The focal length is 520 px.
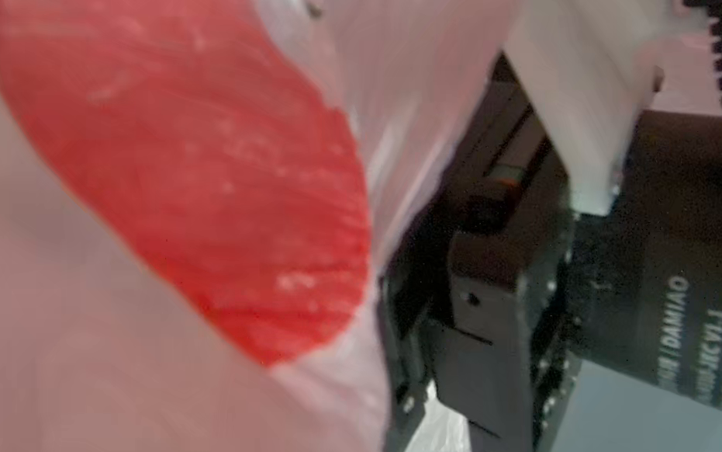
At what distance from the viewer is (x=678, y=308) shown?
0.109m

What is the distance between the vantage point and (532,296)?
10.2cm

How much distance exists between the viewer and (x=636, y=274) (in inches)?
4.37

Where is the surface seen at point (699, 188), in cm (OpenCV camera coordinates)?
(6.1, -0.8, 10.8)

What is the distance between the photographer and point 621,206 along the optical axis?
4.41 inches

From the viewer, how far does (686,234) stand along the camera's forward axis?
4.21 inches

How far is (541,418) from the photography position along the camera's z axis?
4.94 inches

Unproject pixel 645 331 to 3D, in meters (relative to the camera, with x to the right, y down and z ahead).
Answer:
(0.053, 0.018, 0.114)

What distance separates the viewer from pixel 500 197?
0.105 meters

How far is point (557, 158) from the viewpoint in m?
0.112

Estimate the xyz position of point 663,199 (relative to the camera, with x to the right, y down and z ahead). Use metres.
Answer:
(0.056, -0.006, 0.109)

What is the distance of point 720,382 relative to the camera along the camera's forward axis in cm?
11.1
